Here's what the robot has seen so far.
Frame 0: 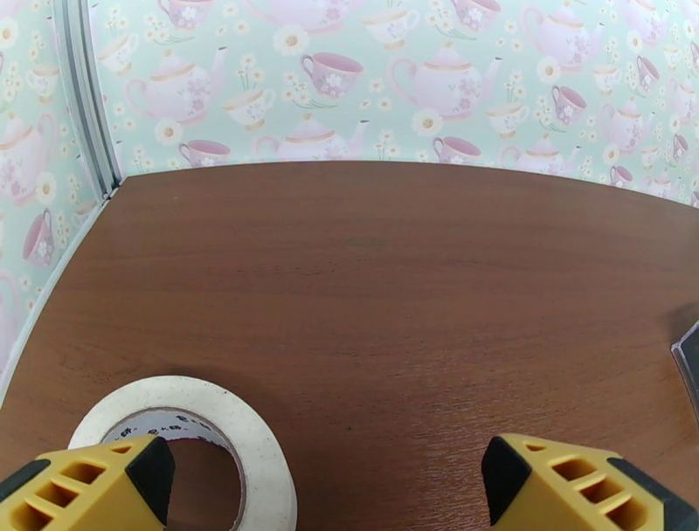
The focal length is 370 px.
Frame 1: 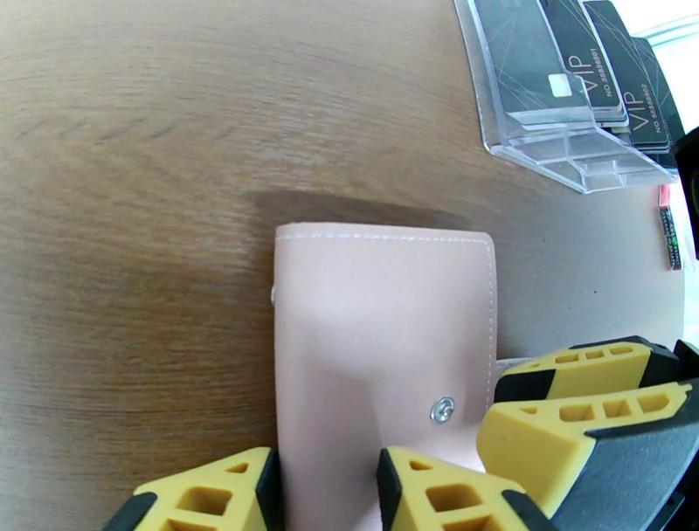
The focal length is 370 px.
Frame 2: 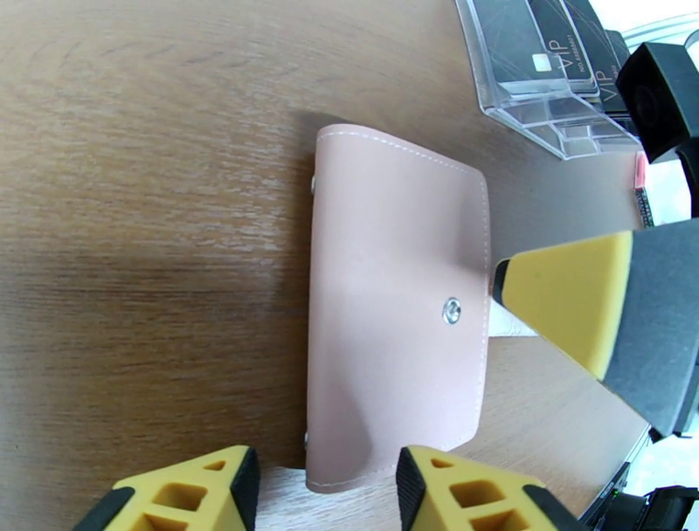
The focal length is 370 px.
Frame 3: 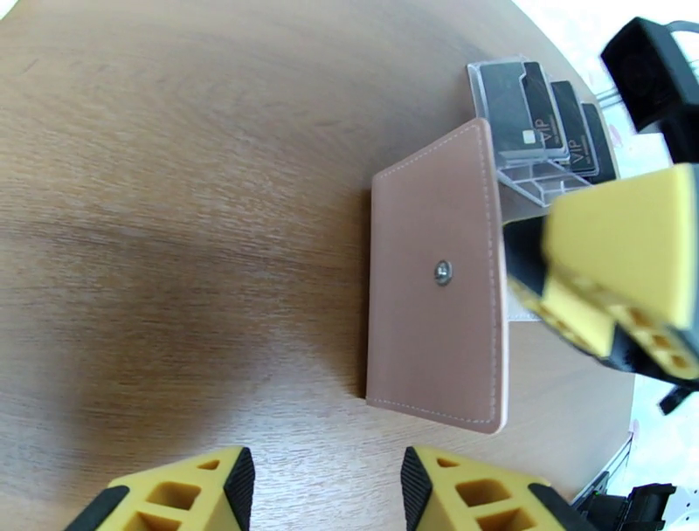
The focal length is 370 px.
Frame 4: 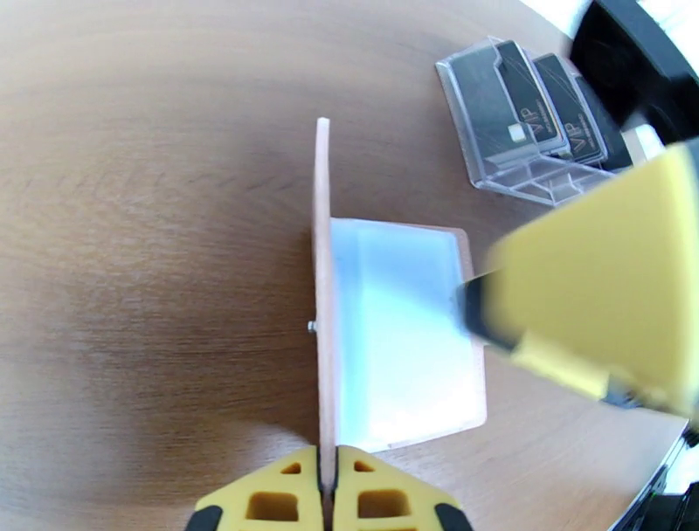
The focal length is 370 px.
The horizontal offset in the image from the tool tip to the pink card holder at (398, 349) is 2.5 cm to the right.
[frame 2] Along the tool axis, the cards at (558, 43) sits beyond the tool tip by 10.6 cm.
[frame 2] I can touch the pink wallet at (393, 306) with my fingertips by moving 1.4 cm to the right, 3.1 cm up and 2.8 cm forward.
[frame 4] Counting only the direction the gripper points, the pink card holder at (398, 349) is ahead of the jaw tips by 6.4 cm.
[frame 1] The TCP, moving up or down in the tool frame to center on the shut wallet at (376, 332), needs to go 3.3 cm up.
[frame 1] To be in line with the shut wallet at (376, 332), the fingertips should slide 0.7 cm to the right.
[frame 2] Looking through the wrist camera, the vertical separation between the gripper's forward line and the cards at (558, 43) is 12.9 cm up.
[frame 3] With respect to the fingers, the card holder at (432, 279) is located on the right.
